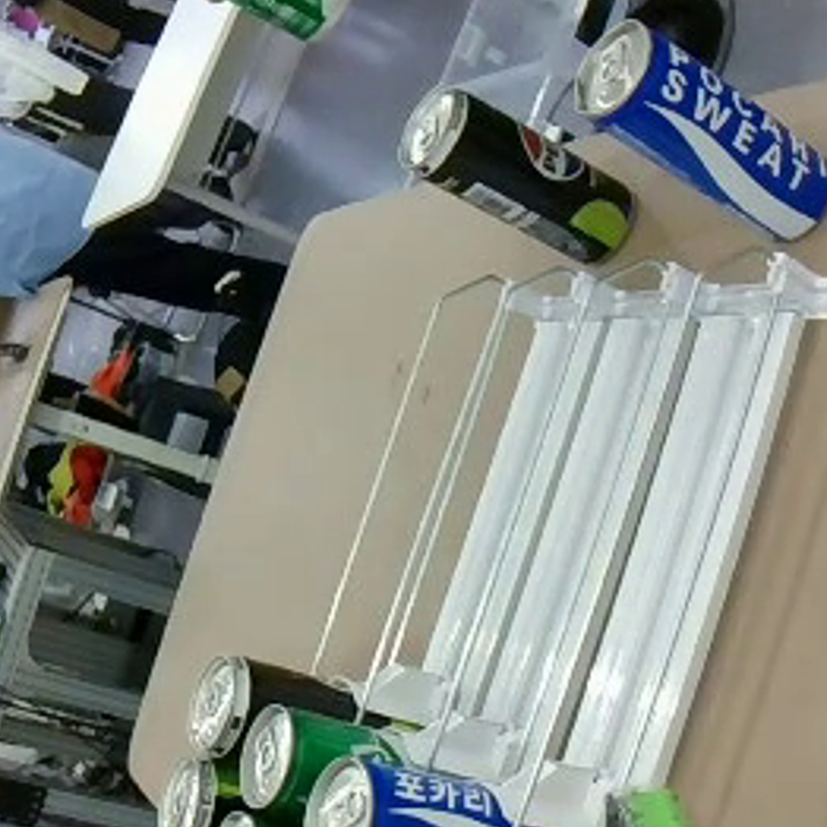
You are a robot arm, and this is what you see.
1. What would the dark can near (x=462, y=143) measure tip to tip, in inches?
about 5.7 in
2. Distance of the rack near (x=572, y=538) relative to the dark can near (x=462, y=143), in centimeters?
about 22.4 cm
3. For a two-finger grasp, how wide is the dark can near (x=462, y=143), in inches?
about 2.0 in
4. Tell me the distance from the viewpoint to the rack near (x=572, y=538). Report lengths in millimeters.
about 615 mm
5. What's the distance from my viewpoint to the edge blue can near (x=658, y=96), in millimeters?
about 487 mm
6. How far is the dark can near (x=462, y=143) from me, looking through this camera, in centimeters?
about 59.7 cm
